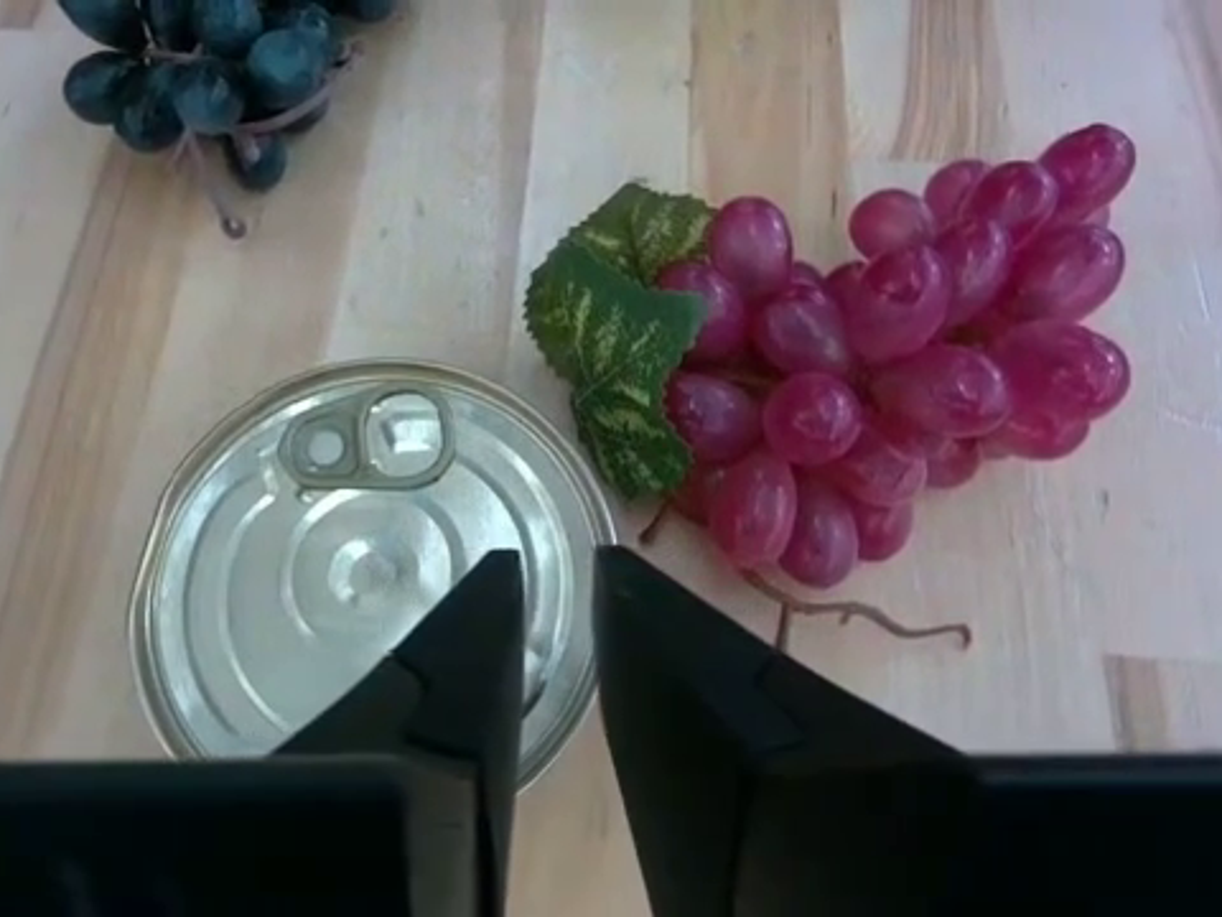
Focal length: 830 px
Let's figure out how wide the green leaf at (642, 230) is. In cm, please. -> 2.4
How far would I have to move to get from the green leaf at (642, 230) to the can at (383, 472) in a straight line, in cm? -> 7.2
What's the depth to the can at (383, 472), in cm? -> 15.6
